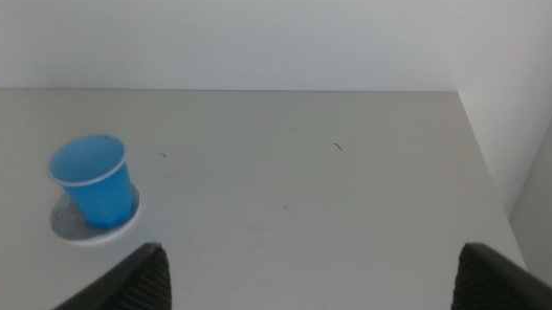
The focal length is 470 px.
1. Determine whether the mat seen at column 78, row 226 or the cup seen at column 92, row 179 is closer to the camera.
Options: the mat | the cup
the cup
2. So how far away from us is the spot at pixel column 12, row 236 in this picture?
Options: 18.9 inches | 51.2 inches | 31.1 inches
18.9 inches
3. Along the optical axis, what's the offset from the spot at pixel column 131, row 231 to the spot at pixel column 279, row 16?
Options: 2.2 inches | 3.9 inches
3.9 inches
4. By how much does the camera's distance to the spot at pixel column 4, row 61 exceed its distance to the spot at pixel column 403, row 222?
Options: 3.0 inches | 0.6 inches | 1.3 inches | 6.5 inches
6.5 inches
